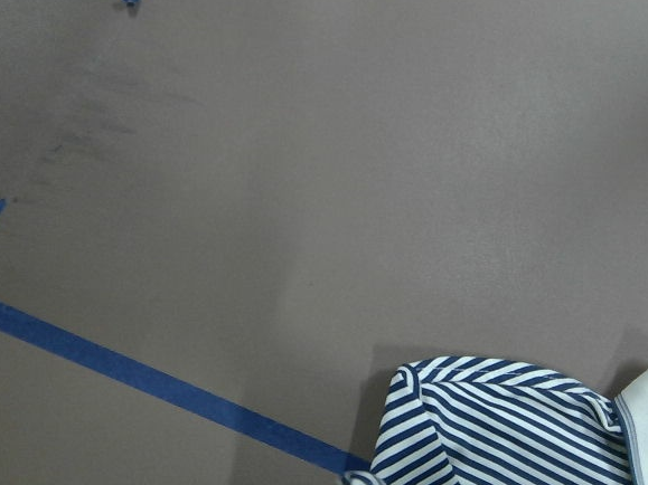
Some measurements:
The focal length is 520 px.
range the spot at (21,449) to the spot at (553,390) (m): 0.232
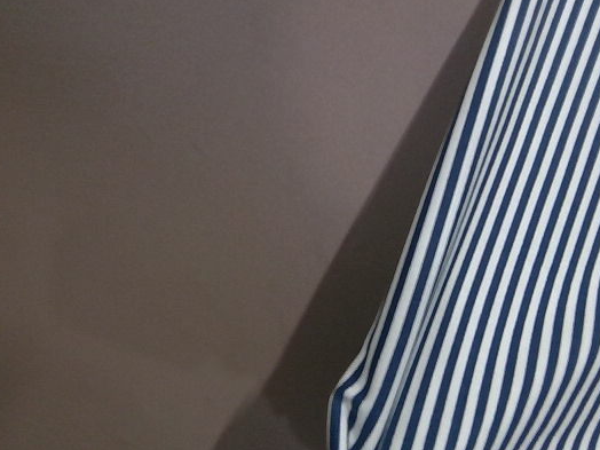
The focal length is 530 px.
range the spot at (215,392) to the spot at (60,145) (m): 0.108
